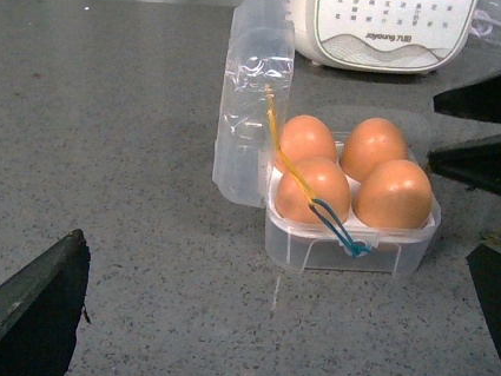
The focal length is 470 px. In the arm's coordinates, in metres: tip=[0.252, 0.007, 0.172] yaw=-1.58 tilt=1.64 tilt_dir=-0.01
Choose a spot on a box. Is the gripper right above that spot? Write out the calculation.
Box: at (318, 250)
Where the gripper would land: below the image
Gap right in the image ~ 0.040 m
Gap up in the image ~ 0.133 m
Image right, in the arm's axes = (cos(yaw), sin(yaw)) = (cos(-1.58), sin(-1.58)) = (-0.009, -1.000)
Image up, in the arm's axes = (-sin(yaw), cos(yaw)) = (1.000, -0.009)
Move = gap right * image right + gap up * image up = 0.040 * (-0.009, -1.000) + 0.133 * (1.000, -0.009) = (0.133, -0.041) m
Goal = tip + move = (0.252, 0.007) + (0.133, -0.041) = (0.385, -0.034) m
Distance to move = sqrt(0.133**2 + (-0.041)**2) = 0.139 m
Lined up (within 0.02 m)? 0.139 >= 0.02, so no
